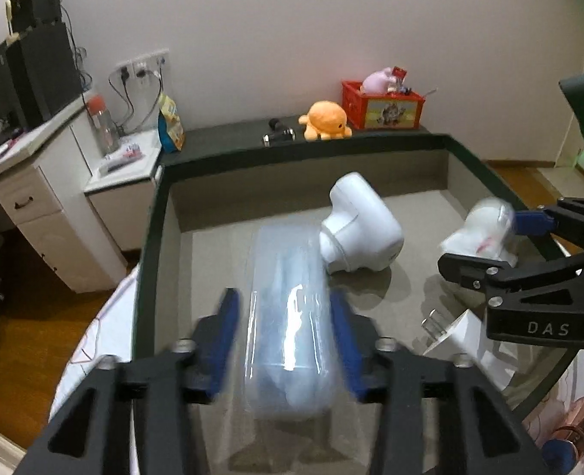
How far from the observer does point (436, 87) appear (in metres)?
1.111

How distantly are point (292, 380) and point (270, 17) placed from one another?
114.6cm

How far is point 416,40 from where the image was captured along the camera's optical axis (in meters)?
0.908

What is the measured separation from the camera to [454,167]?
0.758 feet

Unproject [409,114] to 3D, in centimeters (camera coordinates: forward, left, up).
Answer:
(99.0, -51.8, 52.9)

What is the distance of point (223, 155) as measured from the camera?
0.642 ft

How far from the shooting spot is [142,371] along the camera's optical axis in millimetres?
62

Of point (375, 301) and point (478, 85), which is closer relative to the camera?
point (375, 301)

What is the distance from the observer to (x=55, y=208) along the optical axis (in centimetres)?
60.0

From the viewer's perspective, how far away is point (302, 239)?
0.131m

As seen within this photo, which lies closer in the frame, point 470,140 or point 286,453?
point 286,453

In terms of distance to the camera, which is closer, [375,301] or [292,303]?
[292,303]

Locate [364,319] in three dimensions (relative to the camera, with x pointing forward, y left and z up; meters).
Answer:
(0.093, -0.027, -0.031)

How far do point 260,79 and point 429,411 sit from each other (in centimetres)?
117.2

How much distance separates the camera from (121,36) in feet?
2.176

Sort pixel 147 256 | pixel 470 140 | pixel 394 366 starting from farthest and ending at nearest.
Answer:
pixel 470 140 > pixel 147 256 > pixel 394 366

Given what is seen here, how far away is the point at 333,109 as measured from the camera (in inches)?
34.32

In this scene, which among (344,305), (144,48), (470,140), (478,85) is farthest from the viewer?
(470,140)

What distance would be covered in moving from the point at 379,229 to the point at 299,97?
110.7 cm

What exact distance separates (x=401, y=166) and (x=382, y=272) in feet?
0.375

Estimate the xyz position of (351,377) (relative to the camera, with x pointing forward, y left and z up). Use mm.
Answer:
(69, -18, -41)

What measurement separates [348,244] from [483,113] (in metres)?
1.832

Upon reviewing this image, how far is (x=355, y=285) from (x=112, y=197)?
942 millimetres
